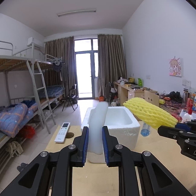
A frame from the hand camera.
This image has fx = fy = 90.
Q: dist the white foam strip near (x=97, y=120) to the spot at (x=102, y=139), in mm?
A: 26
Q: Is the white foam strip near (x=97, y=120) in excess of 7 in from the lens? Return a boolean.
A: false
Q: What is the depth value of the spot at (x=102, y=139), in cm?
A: 11.2
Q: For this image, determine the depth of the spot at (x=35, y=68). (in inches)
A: 87.6
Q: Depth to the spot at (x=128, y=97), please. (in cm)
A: 199.2
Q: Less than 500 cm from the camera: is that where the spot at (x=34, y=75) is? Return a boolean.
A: true
